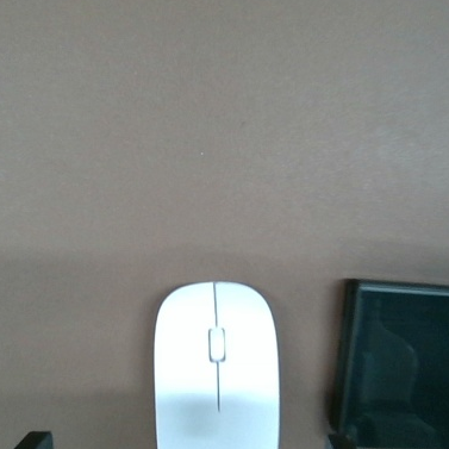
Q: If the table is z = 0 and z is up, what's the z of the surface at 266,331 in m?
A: 0.022 m
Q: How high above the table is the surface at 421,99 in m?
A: 0.000 m
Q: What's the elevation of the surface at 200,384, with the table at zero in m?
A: 0.025 m
